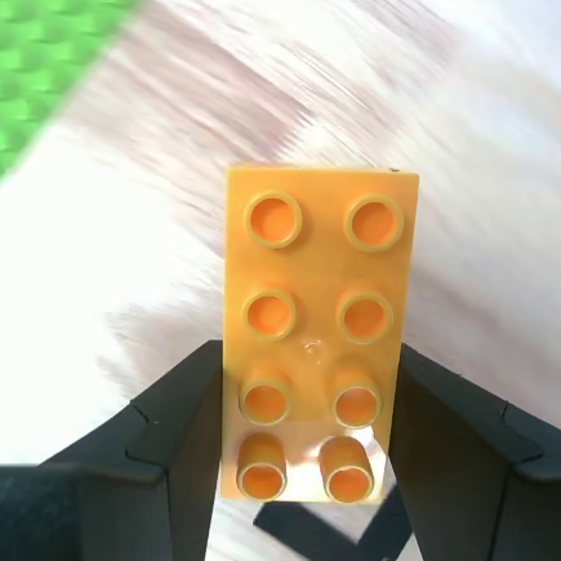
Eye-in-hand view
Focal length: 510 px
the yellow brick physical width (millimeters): 32
